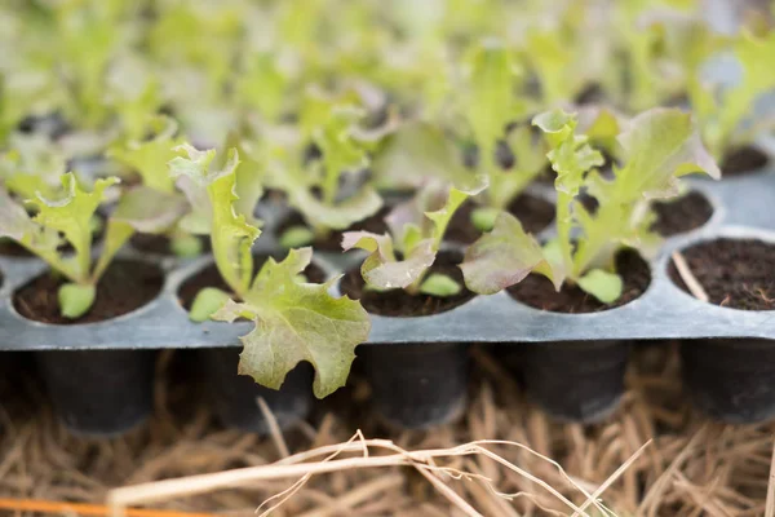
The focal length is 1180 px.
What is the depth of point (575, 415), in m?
0.317
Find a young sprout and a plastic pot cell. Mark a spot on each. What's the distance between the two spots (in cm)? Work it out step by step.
Young sprout: at (611, 217), depth ≈ 30.4 cm
Plastic pot cell: at (100, 388), depth ≈ 31.6 cm
Gap in the image plane ≈ 14.2 cm
Depth gap = 31.6 - 30.4 = 1.2 cm
Total distance = √(gap in the image plane² + depth gap²) = √(14.2² + 1.2²) = 14.3 cm
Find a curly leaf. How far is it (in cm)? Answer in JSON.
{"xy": [297, 326], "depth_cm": 28.1}
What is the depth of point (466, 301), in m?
0.304
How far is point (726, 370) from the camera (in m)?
0.301
